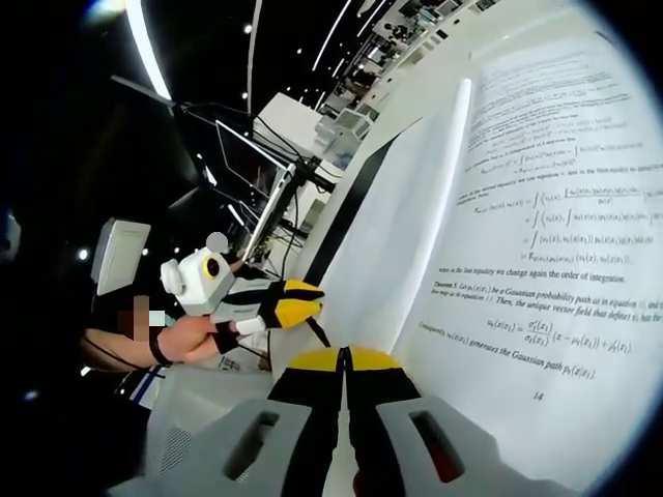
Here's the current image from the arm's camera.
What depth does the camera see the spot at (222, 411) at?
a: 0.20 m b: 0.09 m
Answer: a
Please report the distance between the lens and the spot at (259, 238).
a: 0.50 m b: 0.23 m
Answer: a
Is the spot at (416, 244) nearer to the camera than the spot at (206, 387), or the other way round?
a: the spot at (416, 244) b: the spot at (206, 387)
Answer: a
